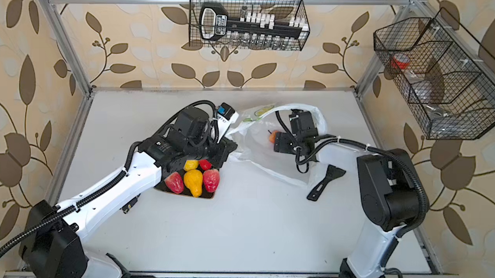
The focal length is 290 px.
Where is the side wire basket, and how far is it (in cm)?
(455, 90), 74.1 cm
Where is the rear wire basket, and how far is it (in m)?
(216, 21), 0.850 m
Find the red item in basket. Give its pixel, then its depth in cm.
(400, 61), 89.2 cm
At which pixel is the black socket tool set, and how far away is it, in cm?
(262, 29), 83.8 cm
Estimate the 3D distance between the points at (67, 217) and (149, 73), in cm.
84.6
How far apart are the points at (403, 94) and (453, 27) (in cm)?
24.2
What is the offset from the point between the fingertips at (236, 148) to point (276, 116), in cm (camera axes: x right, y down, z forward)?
12.2, -8.5, 5.5
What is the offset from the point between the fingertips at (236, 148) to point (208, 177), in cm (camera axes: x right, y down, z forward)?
-7.3, 10.9, 14.5
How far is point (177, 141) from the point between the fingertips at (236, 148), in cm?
22.2
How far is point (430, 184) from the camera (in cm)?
88.1
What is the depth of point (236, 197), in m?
0.91
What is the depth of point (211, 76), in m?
1.21
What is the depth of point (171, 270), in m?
0.79
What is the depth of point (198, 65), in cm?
117.1
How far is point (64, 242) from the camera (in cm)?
40.4
